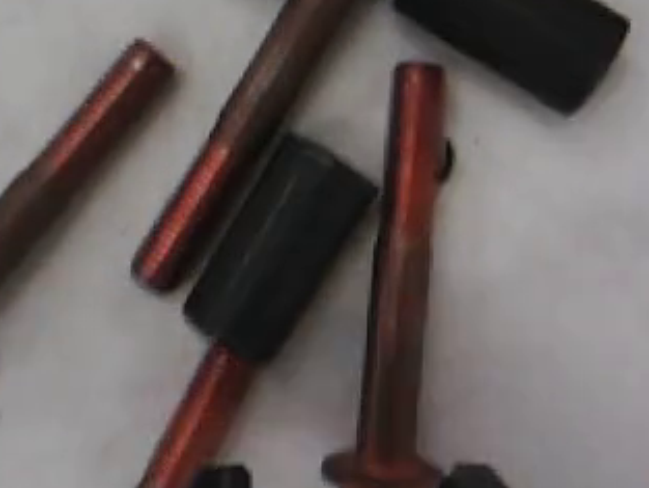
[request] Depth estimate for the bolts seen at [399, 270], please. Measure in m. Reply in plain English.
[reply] The camera is 0.164 meters from the bolts seen at [399, 270].
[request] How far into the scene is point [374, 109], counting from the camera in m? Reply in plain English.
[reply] I'd estimate 0.171 meters.
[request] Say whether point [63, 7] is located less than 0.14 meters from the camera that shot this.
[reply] Nope.
